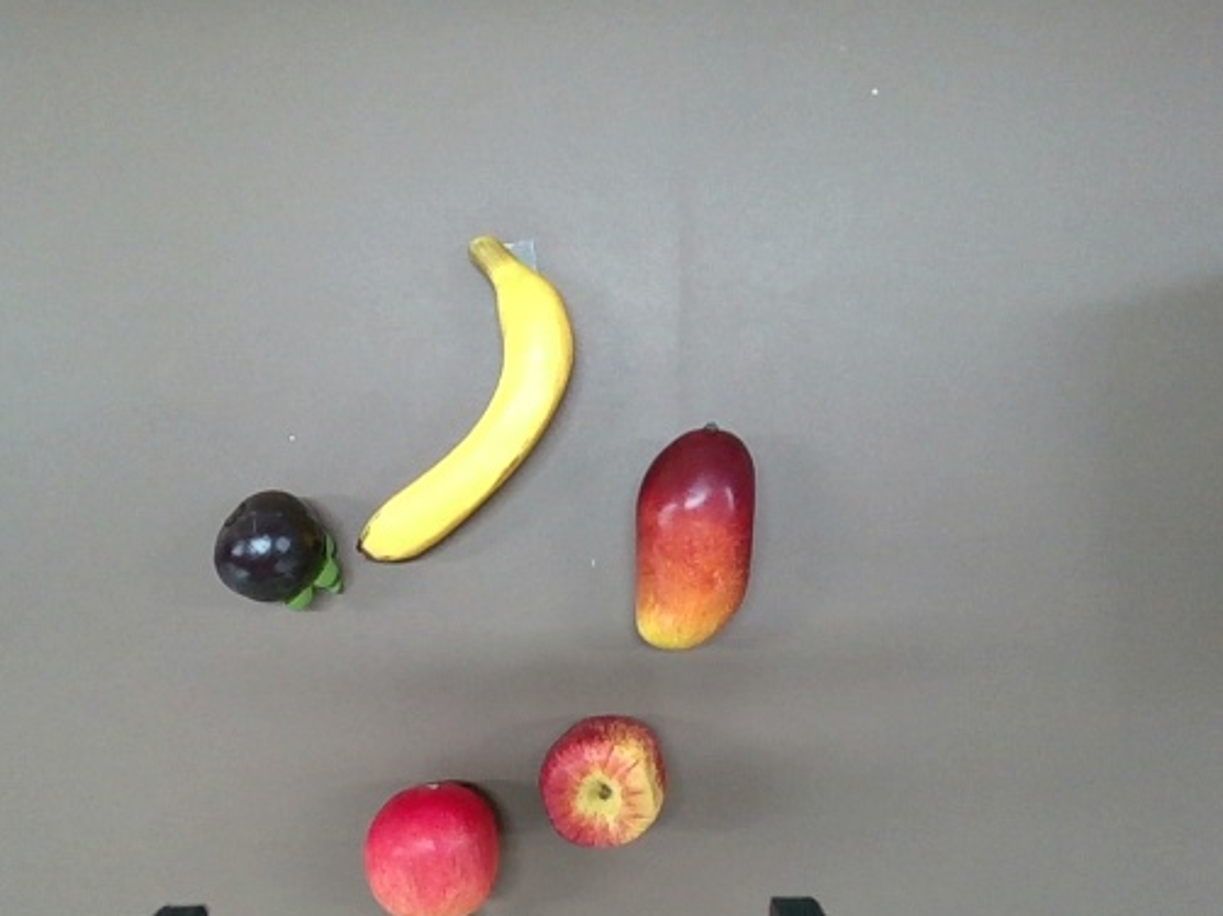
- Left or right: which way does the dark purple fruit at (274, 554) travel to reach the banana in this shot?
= right
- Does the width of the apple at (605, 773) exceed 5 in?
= No
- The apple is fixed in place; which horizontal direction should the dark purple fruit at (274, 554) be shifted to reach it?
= right
